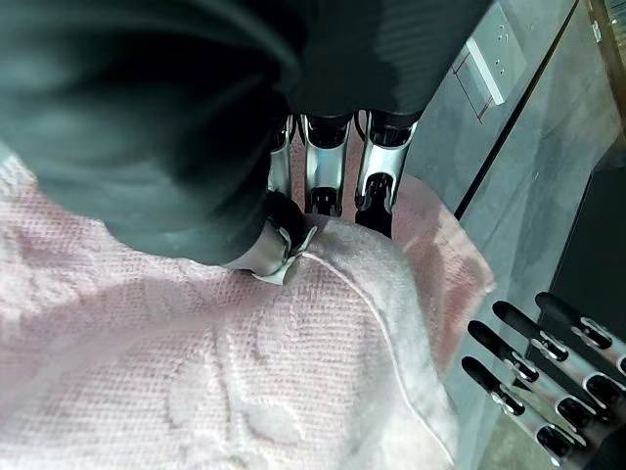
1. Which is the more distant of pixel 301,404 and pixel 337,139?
Pixel 337,139.
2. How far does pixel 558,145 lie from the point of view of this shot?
Approx. 40.6 centimetres.
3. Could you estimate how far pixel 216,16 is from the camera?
Approx. 4.5 centimetres.
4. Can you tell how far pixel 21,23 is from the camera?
Approx. 3.4 centimetres.
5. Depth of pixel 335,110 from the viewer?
Approx. 8.7 centimetres.
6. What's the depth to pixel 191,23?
Approx. 4.4 centimetres.
